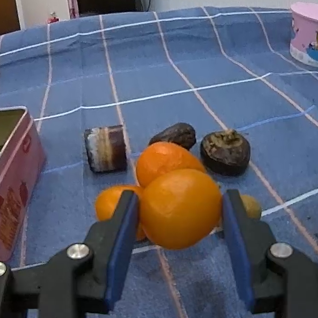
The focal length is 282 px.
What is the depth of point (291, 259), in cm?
7.2
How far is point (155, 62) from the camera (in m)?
0.400
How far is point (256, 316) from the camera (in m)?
0.116
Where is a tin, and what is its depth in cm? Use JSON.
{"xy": [6, 217], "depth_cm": 15.0}
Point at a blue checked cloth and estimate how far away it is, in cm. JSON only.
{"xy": [234, 69], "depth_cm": 37.2}
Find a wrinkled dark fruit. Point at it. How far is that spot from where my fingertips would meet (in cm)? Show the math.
Where the fingertips would meet: pixel (179, 199), depth ≈ 13.1 cm
Wrinkled dark fruit: pixel (172, 133), depth ≈ 20.7 cm
Forward = object depth - fingertip depth = 20.7 - 13.1 = 7.6 cm
Right of the fingertips ≈ -0.5 cm
Down from the fingertips ≈ -2.9 cm
Total distance = √(forward² + right² + down²) = √(7.6² + (-0.5)² + (-2.9)²) = 8.1 cm
